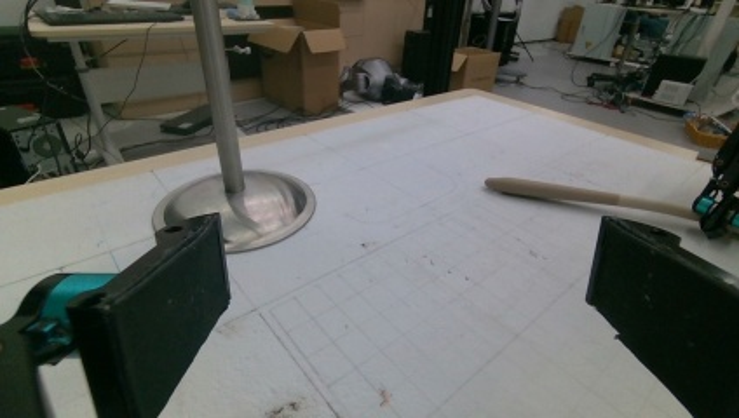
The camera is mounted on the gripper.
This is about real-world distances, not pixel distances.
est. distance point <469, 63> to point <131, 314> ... 277.4 centimetres
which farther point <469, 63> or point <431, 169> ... point <469, 63>
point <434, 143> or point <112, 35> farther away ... point <112, 35>
